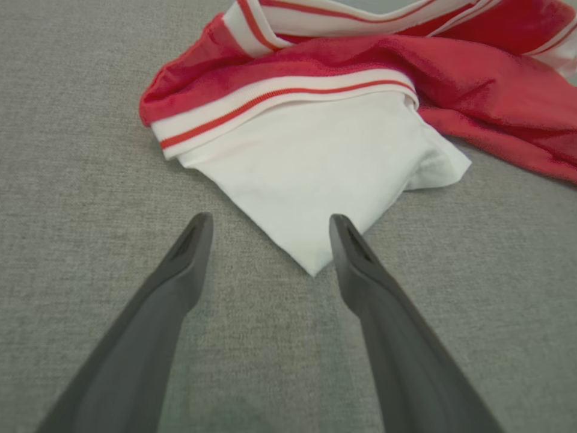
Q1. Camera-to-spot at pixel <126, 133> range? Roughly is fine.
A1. 14 cm

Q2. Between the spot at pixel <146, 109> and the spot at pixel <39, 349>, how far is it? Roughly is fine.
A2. 10 cm

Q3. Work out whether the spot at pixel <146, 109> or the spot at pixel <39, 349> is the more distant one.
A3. the spot at pixel <146, 109>

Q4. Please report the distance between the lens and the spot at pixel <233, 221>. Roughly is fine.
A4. 13 cm

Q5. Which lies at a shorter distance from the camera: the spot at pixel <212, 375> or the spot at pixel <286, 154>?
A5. the spot at pixel <212, 375>

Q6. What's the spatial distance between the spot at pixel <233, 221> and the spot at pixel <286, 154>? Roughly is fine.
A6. 4 cm

